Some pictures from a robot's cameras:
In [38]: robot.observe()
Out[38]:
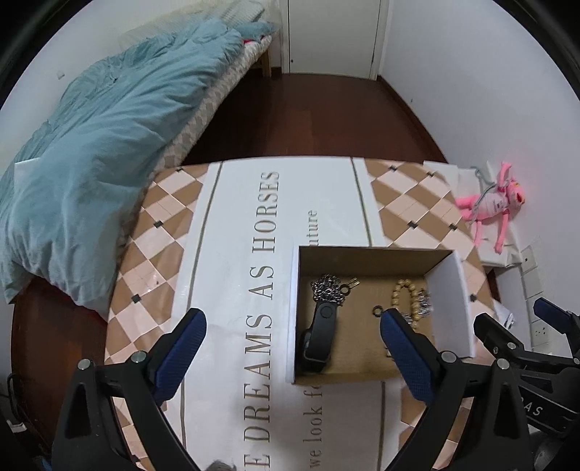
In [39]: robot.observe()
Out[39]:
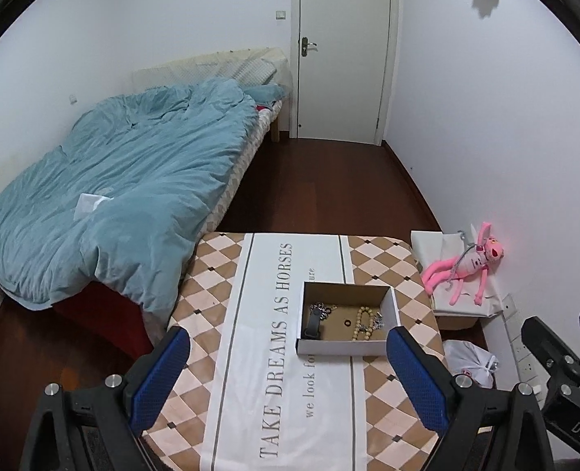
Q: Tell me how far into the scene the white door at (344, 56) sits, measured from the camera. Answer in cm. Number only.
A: 177.0
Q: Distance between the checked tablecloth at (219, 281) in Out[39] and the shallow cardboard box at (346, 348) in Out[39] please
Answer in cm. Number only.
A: 30.7
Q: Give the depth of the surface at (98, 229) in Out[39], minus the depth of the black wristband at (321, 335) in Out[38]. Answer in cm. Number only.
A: 22.9
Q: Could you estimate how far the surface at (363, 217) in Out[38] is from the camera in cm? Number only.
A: 29.8
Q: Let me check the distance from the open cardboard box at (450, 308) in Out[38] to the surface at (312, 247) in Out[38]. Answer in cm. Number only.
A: 16.9
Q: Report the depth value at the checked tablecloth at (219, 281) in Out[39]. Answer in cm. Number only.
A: 53.5
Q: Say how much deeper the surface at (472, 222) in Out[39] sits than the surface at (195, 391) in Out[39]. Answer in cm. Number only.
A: 60.0
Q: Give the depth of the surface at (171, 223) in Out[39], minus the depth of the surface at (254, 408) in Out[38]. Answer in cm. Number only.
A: 31.5
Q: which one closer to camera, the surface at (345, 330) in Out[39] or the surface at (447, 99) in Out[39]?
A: surface at (345, 330) in Out[39]
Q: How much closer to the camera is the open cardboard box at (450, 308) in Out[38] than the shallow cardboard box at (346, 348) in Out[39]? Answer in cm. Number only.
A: 19.3
